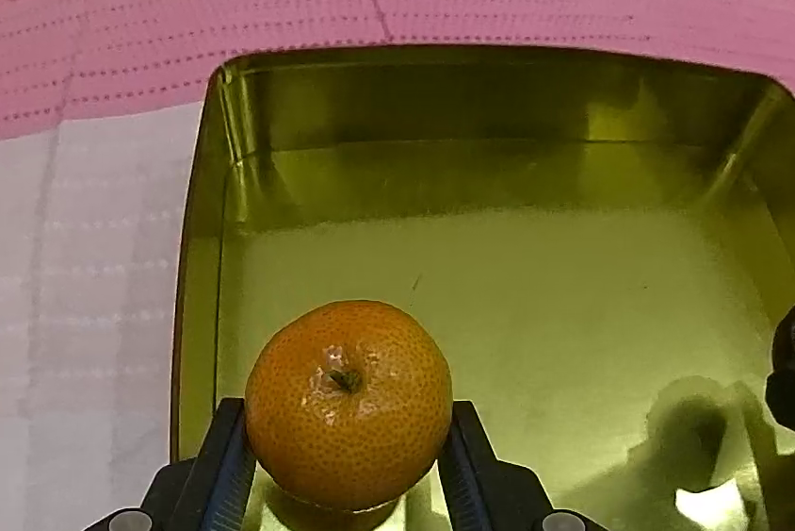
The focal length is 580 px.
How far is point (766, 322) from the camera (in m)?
0.18
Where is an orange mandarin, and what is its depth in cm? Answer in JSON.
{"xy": [348, 405], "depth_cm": 10.0}
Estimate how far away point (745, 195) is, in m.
0.22
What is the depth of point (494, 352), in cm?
18.0
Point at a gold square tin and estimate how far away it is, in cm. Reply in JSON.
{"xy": [530, 155], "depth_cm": 22.4}
